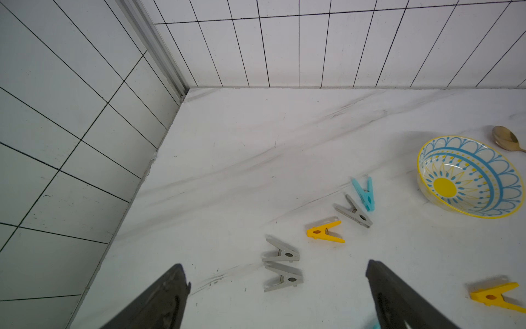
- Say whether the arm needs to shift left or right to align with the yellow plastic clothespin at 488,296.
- I'd say right.
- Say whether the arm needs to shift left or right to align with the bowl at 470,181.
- I'd say right.
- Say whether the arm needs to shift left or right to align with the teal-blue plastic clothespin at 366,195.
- I'd say right.
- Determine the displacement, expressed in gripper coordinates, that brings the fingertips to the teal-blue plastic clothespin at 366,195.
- Move 0.154 m right, 0.089 m down and 0.184 m forward.
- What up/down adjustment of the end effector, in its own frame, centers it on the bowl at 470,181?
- In the end effector's frame, the vertical correction needed to align with the bowl at 470,181 is 0.062 m down.
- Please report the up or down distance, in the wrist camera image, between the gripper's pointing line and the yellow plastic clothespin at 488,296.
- Shift 0.152 m down to line up.
